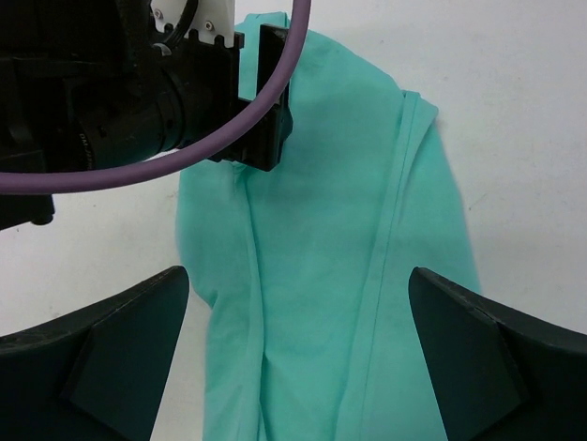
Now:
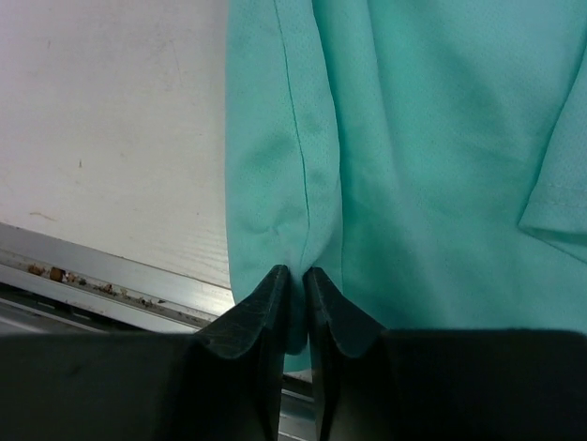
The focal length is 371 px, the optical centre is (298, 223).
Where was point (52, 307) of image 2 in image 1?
out of view
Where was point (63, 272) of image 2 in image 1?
out of view
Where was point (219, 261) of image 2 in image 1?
out of view
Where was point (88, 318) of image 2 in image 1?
out of view
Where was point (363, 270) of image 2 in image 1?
out of view
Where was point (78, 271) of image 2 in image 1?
out of view
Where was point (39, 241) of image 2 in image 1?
out of view
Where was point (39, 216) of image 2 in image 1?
out of view
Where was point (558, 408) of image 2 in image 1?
on the gripper
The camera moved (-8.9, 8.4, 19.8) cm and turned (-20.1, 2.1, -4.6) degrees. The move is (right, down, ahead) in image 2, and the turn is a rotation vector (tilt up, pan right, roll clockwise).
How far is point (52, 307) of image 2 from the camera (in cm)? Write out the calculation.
Match in image 1: out of view, so can't triangulate
Depth ≈ 20.2 cm
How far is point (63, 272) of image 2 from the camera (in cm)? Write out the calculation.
Match in image 1: out of view, so can't triangulate
Depth ≈ 20.0 cm
